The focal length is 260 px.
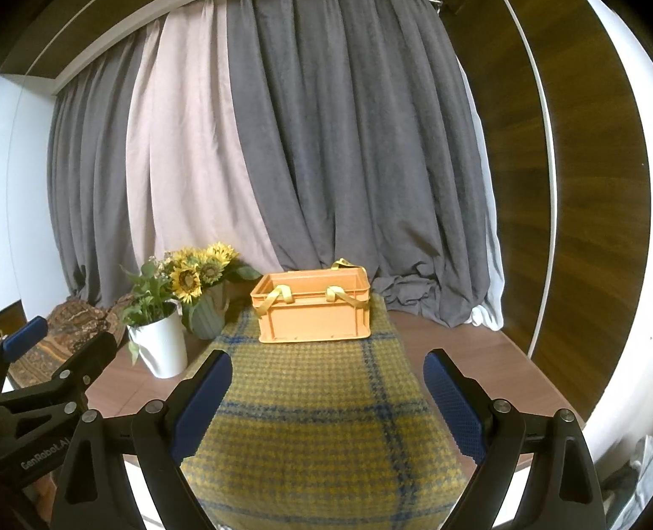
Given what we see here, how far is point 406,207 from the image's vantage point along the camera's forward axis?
26.71 inches

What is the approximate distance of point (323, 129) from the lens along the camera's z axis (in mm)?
687

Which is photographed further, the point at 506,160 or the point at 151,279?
the point at 506,160

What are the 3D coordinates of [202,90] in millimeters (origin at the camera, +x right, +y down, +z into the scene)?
(-392, -565, 627)

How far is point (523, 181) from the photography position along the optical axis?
0.467 m

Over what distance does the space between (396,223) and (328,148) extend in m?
0.292

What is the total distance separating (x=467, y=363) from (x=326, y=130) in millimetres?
713

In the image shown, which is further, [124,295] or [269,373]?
[124,295]

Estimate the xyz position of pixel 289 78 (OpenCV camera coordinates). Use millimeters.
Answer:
(-107, -540, 608)

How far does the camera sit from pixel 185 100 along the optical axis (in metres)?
0.648

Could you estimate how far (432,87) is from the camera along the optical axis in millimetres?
520

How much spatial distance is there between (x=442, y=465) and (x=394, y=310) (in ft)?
1.852

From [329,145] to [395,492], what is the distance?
793mm

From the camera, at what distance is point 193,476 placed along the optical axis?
0.257m

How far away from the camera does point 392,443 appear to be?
1.062 ft

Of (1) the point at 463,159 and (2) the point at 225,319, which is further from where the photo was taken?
(2) the point at 225,319

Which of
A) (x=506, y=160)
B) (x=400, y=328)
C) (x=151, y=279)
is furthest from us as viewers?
(x=400, y=328)

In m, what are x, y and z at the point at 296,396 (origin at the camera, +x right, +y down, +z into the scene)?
(-0.059, 0.252, 0.456)

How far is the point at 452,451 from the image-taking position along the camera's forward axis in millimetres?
284

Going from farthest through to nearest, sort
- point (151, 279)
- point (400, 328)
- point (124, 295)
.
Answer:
1. point (124, 295)
2. point (400, 328)
3. point (151, 279)

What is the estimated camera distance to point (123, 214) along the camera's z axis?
75.3 centimetres

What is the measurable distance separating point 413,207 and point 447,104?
12.08 inches

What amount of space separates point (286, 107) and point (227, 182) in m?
0.291
